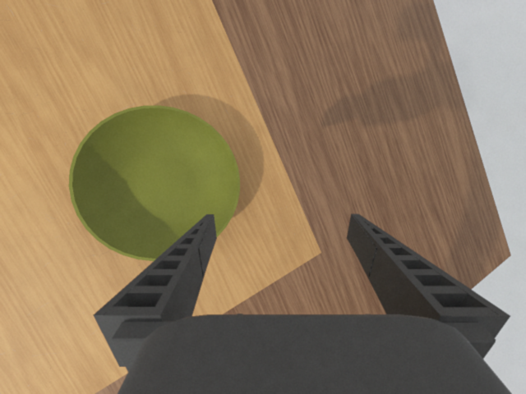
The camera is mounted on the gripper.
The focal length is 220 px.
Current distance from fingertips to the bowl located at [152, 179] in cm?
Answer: Approximately 21.2 cm.
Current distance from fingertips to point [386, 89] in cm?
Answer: Approximately 39.8 cm.
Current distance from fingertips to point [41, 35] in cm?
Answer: Approximately 35.3 cm.
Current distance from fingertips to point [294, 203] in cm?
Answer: Approximately 20.7 cm.
